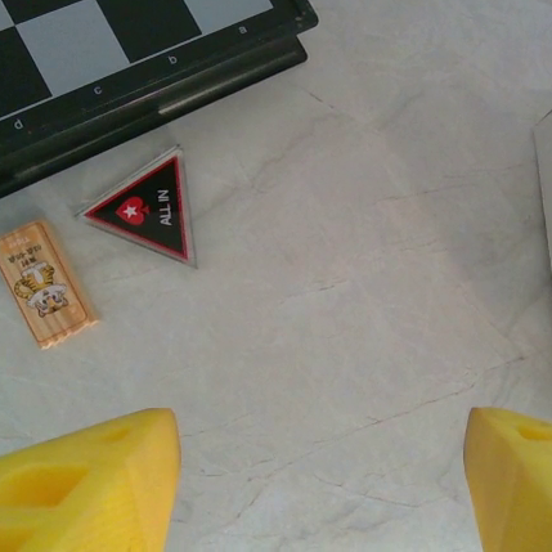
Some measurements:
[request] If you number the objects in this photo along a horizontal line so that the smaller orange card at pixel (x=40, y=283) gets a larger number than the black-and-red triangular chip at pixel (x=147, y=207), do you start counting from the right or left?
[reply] right
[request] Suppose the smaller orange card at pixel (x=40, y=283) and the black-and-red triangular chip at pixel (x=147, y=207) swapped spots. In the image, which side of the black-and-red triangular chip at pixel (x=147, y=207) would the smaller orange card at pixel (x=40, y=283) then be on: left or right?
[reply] right
